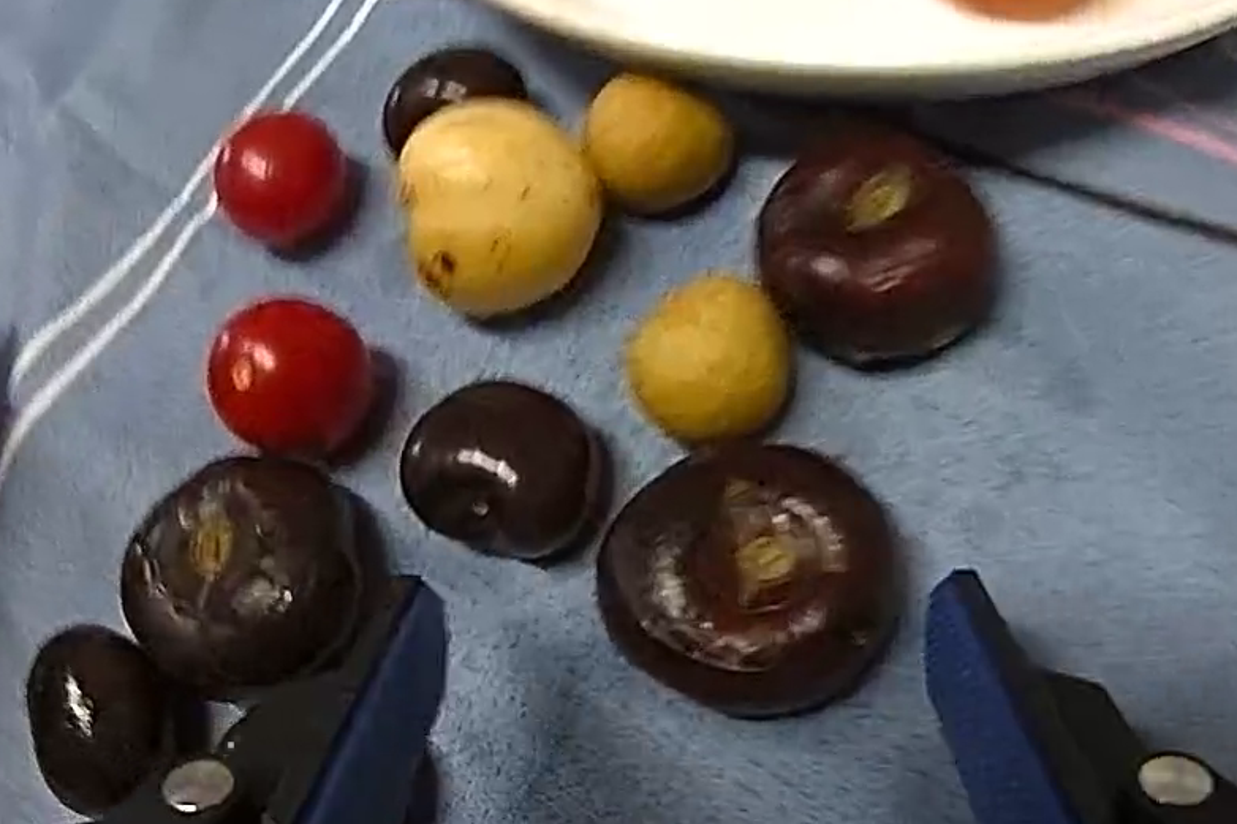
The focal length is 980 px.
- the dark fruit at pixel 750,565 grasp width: 43 mm
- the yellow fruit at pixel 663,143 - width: 28 mm
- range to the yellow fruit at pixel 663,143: 177 mm
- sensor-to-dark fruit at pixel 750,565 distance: 133 mm
